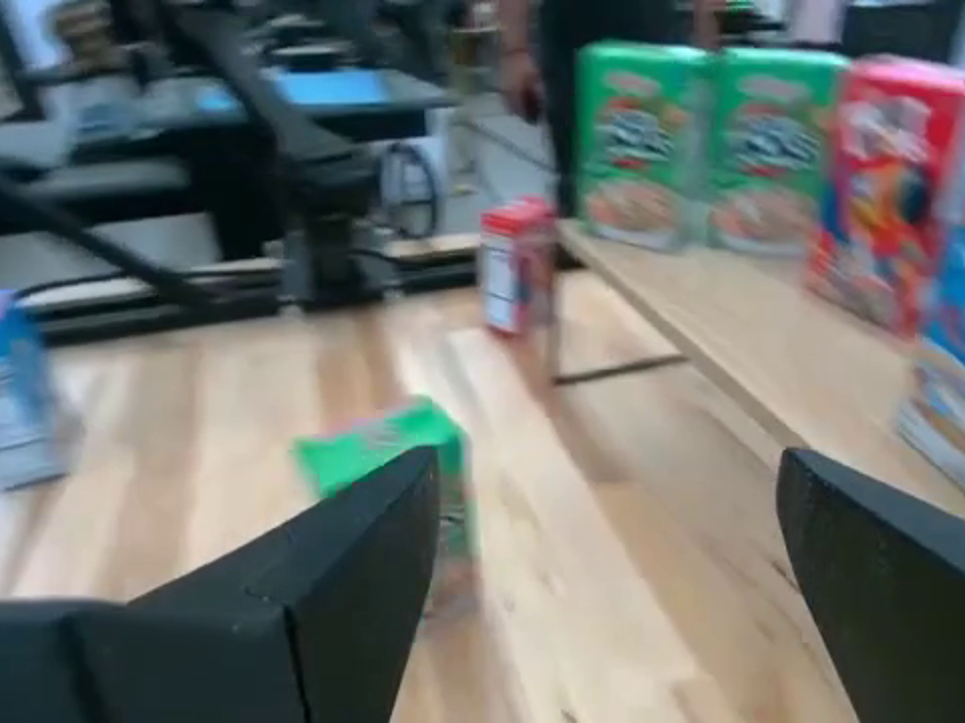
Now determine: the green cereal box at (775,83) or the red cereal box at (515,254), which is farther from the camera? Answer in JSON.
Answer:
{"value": "red cereal box"}
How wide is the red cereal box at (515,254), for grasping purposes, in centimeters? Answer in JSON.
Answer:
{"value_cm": 7.2}
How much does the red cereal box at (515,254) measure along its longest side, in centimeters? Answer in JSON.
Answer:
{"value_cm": 12.7}
